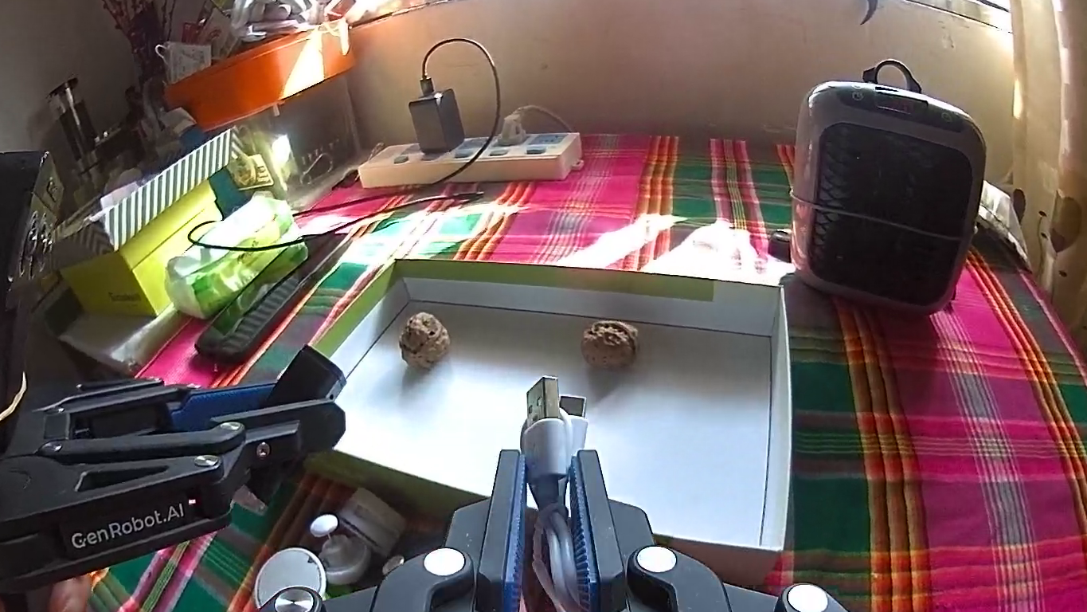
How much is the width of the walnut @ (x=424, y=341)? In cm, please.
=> 2.9
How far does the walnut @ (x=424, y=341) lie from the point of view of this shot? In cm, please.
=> 26.3
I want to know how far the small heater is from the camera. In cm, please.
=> 20.3
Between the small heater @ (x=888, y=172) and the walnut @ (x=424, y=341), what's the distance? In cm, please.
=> 27.2
